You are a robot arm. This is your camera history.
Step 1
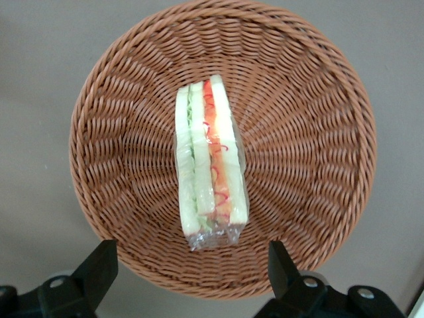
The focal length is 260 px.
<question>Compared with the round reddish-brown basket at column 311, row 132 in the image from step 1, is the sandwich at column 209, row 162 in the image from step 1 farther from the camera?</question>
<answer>No</answer>
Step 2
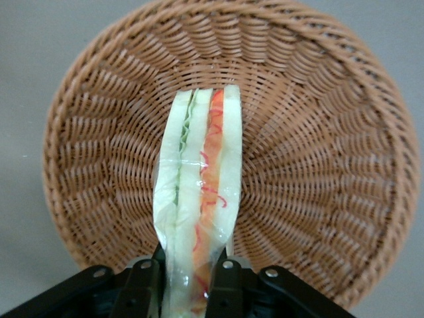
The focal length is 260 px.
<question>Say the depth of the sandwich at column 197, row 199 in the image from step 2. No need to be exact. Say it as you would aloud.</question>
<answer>Fourteen centimetres</answer>
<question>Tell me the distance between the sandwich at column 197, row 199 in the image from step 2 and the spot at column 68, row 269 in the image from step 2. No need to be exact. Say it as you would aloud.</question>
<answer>Twenty-six centimetres</answer>
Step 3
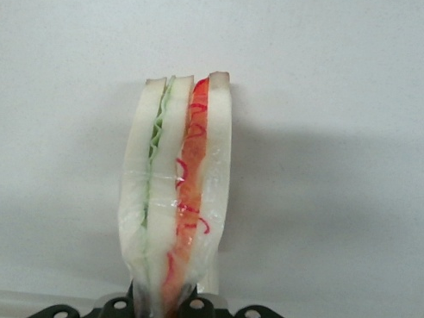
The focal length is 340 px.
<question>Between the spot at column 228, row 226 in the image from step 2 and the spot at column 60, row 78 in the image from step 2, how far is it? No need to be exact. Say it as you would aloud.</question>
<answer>Twenty-two centimetres</answer>
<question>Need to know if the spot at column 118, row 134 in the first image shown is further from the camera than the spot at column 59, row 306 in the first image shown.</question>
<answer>Yes</answer>
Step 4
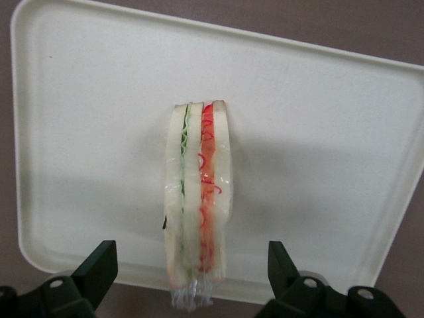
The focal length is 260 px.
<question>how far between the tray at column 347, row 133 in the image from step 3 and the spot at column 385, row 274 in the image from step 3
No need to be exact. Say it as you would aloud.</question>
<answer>Eleven centimetres</answer>
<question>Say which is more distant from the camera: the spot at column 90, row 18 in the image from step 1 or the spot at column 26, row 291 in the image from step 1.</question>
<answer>The spot at column 26, row 291 in the image from step 1</answer>
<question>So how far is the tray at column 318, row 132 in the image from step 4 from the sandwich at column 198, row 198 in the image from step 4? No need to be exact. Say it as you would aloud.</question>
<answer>Thirteen centimetres</answer>
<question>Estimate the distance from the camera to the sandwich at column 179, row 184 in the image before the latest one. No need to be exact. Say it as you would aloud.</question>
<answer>Fifteen centimetres</answer>
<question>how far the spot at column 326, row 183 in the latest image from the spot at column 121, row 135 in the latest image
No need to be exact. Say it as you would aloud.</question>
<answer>Twenty centimetres</answer>
